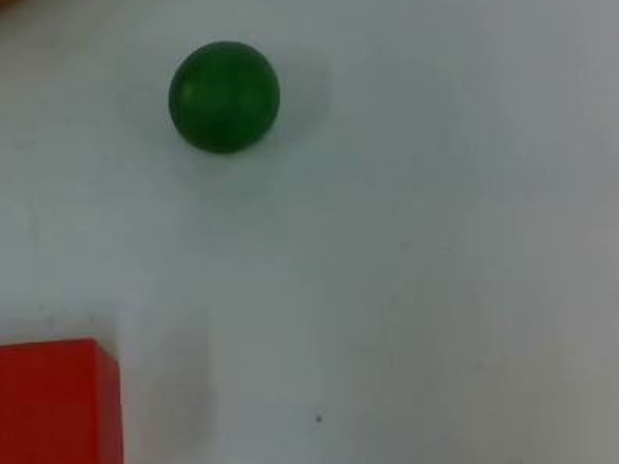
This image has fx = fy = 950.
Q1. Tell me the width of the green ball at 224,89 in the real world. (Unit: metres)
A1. 0.04 m

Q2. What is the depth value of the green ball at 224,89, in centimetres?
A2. 36 cm

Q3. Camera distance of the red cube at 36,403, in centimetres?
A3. 32 cm

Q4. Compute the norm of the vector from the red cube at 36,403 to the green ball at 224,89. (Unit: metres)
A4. 0.14 m

